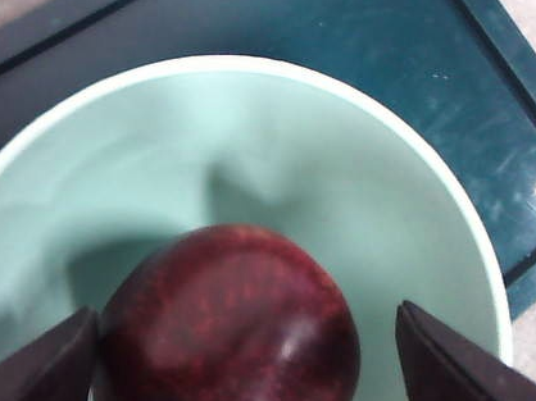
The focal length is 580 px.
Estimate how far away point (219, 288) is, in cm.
11.0
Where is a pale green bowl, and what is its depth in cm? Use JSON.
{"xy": [380, 169], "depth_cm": 14.4}
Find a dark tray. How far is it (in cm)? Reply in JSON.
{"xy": [446, 13], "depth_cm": 20.5}
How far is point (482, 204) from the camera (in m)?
0.20
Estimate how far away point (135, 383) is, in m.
0.11
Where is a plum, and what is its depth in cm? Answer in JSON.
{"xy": [227, 355], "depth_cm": 10.4}
